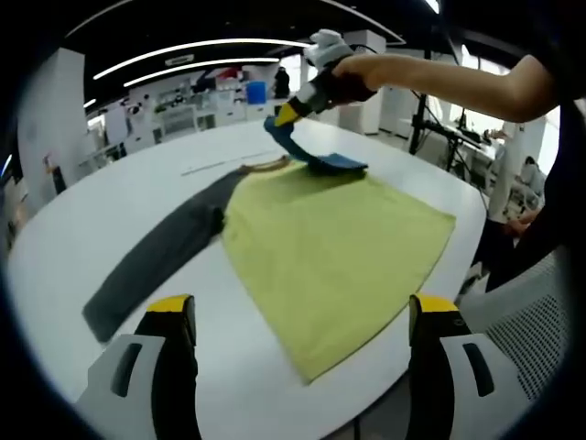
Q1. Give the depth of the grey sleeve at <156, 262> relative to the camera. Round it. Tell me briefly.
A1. It's roughly 8 inches from the lens.

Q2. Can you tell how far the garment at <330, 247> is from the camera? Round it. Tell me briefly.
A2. Approximately 10 inches.

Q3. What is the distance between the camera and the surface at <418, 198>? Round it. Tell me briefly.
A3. About 14 inches from the camera.

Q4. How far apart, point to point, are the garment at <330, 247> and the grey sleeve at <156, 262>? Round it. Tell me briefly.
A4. Estimated: 10 inches.

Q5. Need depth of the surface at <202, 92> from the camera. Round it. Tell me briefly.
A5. Roughly 185 inches.

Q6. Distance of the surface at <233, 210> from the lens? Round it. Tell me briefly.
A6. The depth is 12 inches.

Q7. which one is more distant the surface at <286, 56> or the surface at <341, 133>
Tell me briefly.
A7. the surface at <286, 56>

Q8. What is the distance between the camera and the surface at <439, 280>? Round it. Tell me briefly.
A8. 8 inches.

